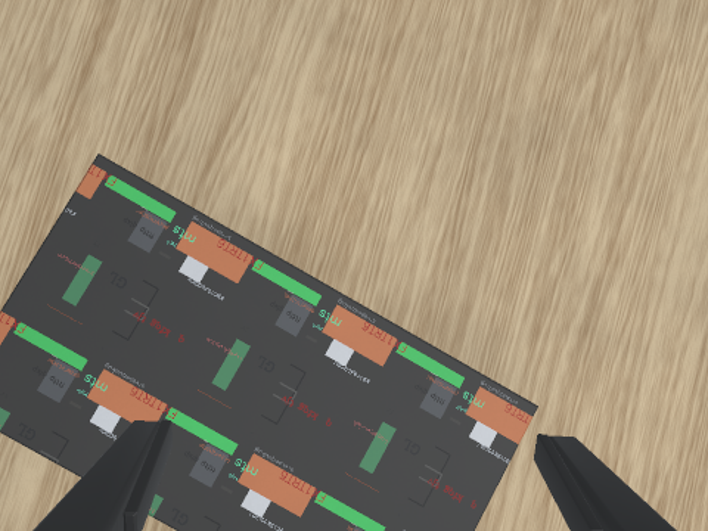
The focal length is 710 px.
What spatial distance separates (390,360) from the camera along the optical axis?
24.5 cm

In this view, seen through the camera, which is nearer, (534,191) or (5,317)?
(5,317)

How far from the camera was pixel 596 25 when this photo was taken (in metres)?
0.346

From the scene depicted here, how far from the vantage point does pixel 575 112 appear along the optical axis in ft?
1.120

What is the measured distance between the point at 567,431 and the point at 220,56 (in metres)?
0.231

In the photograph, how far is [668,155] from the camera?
1.137 ft

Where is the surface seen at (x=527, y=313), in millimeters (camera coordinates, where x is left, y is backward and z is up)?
(-79, -330, -22)

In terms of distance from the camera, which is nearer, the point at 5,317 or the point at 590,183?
the point at 5,317

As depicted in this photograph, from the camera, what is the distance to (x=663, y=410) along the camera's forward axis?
1.102ft

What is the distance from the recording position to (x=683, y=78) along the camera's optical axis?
0.351 metres

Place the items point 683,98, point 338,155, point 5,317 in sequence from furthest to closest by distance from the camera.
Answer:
1. point 683,98
2. point 338,155
3. point 5,317

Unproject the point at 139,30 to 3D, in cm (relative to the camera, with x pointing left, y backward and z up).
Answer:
(9.6, -31.3, 10.6)

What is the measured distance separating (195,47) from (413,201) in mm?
121

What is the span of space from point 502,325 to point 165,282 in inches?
6.34

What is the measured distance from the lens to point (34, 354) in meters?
0.228

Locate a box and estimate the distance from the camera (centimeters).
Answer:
(233, 376), 23.7 centimeters

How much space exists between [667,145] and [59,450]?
0.296 m

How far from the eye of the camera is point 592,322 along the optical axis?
33.4 centimetres
